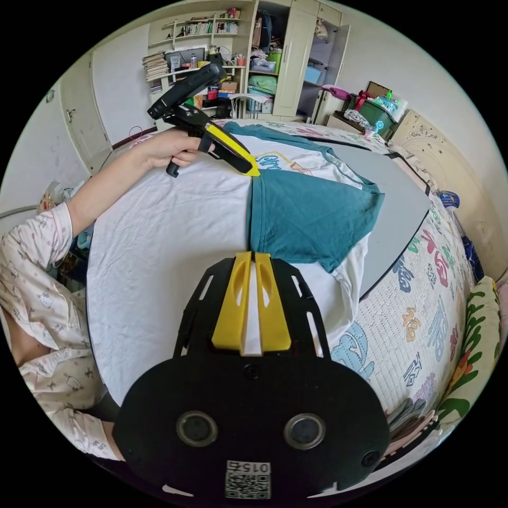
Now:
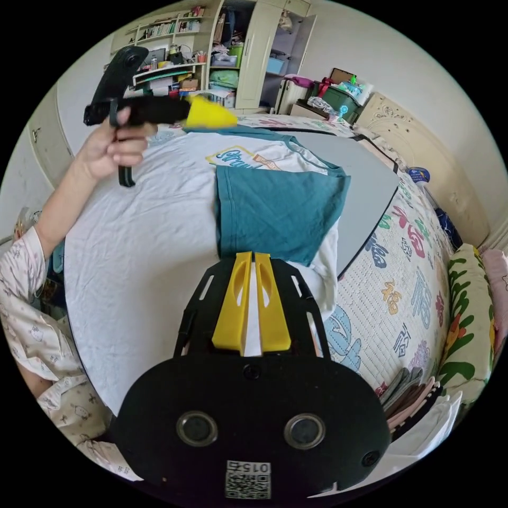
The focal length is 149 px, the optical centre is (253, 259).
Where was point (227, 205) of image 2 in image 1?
[258, 206]
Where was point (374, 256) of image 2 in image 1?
[400, 279]
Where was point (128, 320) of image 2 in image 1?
[148, 305]
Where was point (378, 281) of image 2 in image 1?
[400, 305]
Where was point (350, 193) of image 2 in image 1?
[382, 211]
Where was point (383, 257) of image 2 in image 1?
[408, 282]
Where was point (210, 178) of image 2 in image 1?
[247, 179]
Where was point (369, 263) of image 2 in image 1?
[395, 285]
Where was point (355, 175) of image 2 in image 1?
[389, 193]
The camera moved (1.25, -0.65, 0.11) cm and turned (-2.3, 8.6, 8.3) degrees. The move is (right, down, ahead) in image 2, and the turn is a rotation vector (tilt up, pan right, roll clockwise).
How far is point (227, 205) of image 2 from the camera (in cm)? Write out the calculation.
Match in image 1: (258, 206)
Lens distortion: small
Corrected for the turn = (258, 206) rotated by (2.3, -8.6, -8.3) degrees = (227, 200)
Shift in y = 200 - 205 = -5 px, too small to triangulate
Depth by eye ~ 34.3 cm
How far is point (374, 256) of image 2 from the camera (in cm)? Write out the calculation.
Match in image 1: (400, 279)
Lens distortion: too large to triangulate
Depth by eye ~ 38.6 cm
